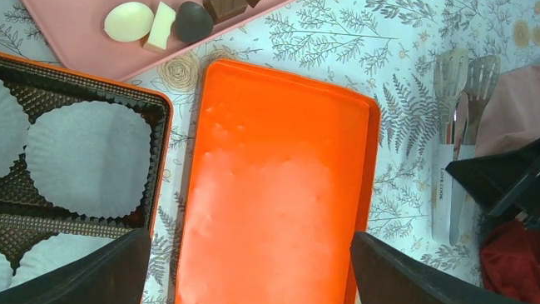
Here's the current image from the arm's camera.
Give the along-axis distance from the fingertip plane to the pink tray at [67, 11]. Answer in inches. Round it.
8
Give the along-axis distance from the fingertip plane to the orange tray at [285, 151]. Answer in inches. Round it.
7
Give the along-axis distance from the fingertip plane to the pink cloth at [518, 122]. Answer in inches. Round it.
10
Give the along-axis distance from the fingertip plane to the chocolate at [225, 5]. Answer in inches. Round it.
10
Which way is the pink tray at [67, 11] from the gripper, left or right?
left
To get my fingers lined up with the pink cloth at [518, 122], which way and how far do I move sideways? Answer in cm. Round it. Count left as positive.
-32
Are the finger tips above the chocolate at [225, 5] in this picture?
no
